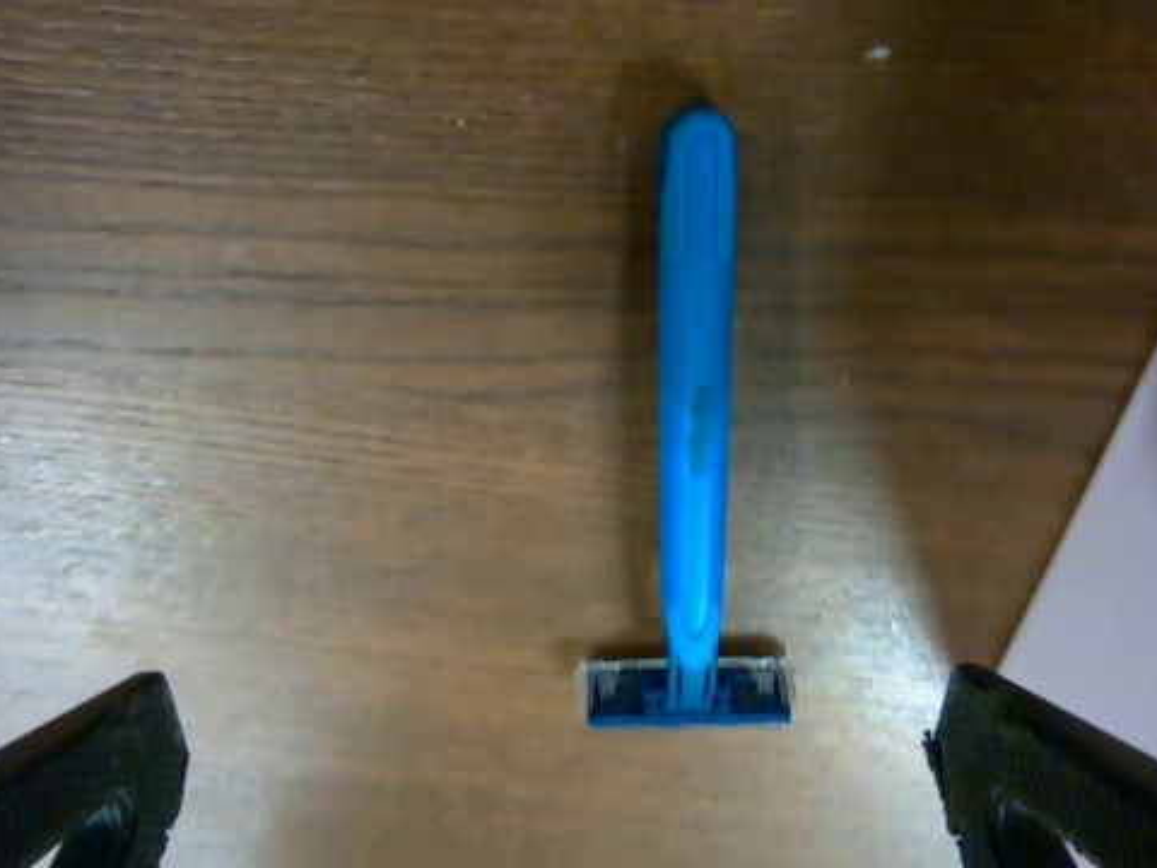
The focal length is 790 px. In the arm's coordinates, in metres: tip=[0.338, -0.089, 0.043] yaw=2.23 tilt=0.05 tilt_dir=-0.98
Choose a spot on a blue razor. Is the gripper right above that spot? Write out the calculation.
Blue razor: pixel (700, 688)
Going straight down, the gripper lands at: (575, 494)
Offset right in the image ≈ 0.024 m
Offset up in the image ≈ -0.033 m
Image right, in the arm's axes = (cos(yaw), sin(yaw)) = (cos(2.23), sin(2.23)) = (-0.612, 0.790)
Image up, in the arm's axes = (-sin(yaw), cos(yaw)) = (-0.790, -0.612)
Move = offset right × image right + offset up × image up = 0.024 × (-0.612, 0.790) + (-0.033) × (-0.790, -0.612) = (0.011, 0.039) m
Target = tip + move = (0.338, -0.089) + (0.011, 0.039) = (0.349, -0.050) m
Length of the move = √(0.011² + 0.039²) = 0.041 m
Lined up (within 0.02 m)? 0.041 ≥ 0.02, so no
